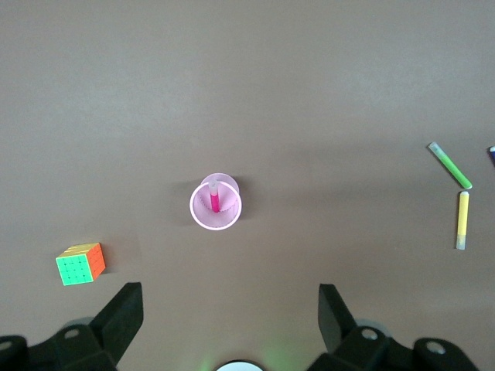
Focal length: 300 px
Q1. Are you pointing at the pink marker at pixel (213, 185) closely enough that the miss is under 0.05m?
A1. No.

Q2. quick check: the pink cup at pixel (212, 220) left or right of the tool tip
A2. left

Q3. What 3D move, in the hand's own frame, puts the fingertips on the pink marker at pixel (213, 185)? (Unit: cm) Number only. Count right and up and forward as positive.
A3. (-5.2, 3.8, 35.5)

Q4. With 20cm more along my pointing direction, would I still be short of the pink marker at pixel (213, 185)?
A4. Yes.

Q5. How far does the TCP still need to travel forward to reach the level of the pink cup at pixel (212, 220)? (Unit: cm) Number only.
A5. 40.7

